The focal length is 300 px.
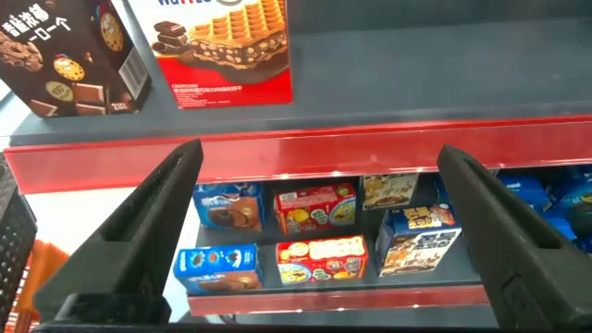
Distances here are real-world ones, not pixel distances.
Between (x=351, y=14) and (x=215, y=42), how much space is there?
17.7 cm

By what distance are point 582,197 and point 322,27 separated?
56.4 centimetres

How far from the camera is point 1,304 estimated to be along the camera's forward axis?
0.875 feet

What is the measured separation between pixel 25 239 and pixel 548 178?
76.9cm

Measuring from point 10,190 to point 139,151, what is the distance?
0.16m

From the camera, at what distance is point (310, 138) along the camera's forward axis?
22.2cm

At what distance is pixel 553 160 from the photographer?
230mm

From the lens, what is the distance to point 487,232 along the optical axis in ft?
0.31

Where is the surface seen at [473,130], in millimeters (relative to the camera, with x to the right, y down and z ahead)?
(132, -30, 223)

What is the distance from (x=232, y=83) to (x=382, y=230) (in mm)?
347

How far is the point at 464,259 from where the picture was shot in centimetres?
53.3

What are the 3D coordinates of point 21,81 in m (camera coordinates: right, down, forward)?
(-0.197, -0.064, 0.214)

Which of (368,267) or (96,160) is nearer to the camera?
(96,160)

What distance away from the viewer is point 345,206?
0.56m

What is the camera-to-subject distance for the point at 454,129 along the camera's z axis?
0.731 feet

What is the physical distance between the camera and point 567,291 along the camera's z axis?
0.07 metres

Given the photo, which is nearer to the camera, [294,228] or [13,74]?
[13,74]

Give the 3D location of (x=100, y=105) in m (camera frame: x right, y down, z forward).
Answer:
(-0.155, -0.051, 0.236)

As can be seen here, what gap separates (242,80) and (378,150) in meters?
0.11

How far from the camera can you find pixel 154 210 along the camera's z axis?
0.09m

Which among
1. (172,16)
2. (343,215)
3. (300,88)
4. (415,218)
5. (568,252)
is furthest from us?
(343,215)

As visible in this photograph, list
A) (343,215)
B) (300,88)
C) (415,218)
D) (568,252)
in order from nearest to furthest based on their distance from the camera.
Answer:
(568,252) → (300,88) → (415,218) → (343,215)

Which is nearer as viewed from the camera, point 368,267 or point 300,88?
point 300,88
